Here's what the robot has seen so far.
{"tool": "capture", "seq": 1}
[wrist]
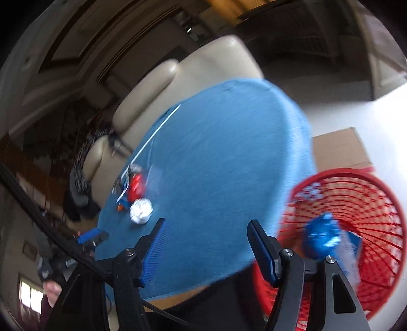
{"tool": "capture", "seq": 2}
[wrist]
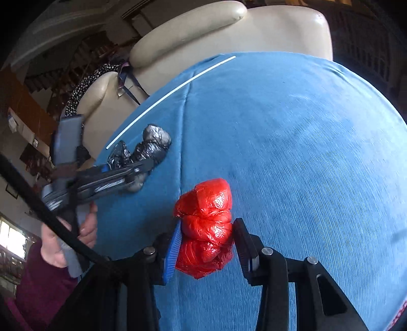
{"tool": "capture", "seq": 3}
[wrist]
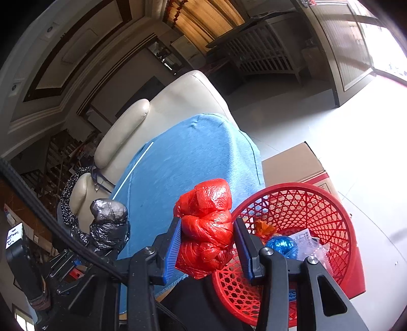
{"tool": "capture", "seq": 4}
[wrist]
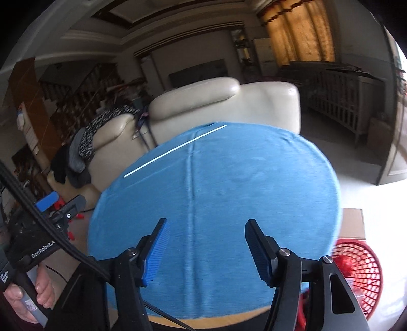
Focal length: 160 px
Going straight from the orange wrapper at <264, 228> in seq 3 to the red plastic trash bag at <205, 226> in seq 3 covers 24.3 cm.
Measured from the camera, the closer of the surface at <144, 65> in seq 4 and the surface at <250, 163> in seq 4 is the surface at <250, 163> in seq 4.
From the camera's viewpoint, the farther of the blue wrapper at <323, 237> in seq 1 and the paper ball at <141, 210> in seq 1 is the paper ball.
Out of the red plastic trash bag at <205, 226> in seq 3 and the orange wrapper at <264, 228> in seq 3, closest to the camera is the red plastic trash bag.
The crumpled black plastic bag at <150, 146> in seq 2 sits 23.3 cm from the camera.
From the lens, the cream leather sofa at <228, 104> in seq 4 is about 79.3 cm away.
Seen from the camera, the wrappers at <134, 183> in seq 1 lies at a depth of 42.0 cm.
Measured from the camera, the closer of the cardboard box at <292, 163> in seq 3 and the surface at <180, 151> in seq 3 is the cardboard box at <292, 163> in seq 3.
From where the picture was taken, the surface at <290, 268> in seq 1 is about 6.0 cm away.
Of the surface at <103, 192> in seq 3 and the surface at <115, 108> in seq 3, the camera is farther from the surface at <115, 108> in seq 3.
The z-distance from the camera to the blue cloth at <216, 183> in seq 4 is 46.0 cm.
